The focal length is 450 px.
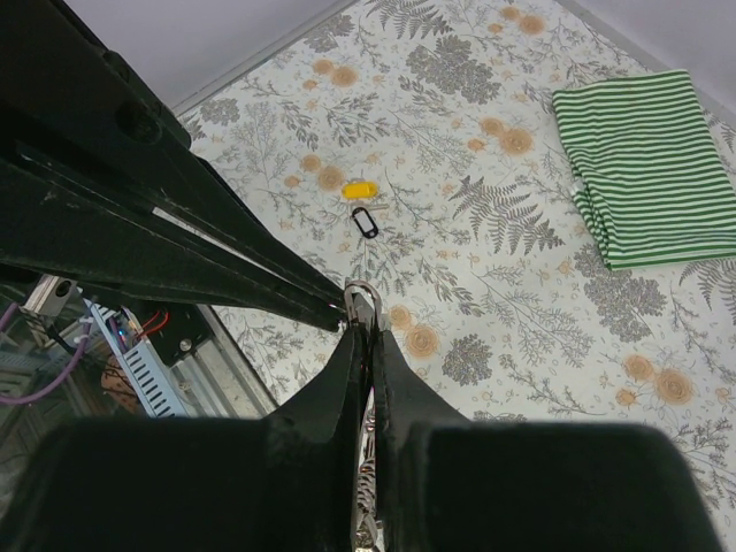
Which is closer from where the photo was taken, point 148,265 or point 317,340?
point 148,265

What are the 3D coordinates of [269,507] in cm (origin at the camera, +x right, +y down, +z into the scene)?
(-0.7, 1.6, 3.1)

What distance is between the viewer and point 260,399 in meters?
0.541

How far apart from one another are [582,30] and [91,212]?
0.793 metres

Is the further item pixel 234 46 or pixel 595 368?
pixel 234 46

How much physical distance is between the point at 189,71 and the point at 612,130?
0.646 m

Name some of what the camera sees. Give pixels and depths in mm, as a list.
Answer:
- bench [516,288]: 559 mm

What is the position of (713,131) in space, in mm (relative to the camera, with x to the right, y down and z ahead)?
(465, -204, 606)

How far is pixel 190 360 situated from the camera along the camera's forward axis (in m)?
0.564

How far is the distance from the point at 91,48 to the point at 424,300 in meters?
0.496

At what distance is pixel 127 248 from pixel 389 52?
69.8 cm

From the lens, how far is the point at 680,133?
59.6 centimetres

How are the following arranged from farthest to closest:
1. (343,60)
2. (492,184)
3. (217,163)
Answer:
(343,60)
(217,163)
(492,184)

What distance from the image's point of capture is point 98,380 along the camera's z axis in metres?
0.694

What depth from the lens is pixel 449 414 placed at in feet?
0.262

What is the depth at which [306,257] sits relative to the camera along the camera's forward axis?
59.8cm

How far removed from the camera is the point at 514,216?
0.592m

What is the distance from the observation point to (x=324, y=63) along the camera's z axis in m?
0.704
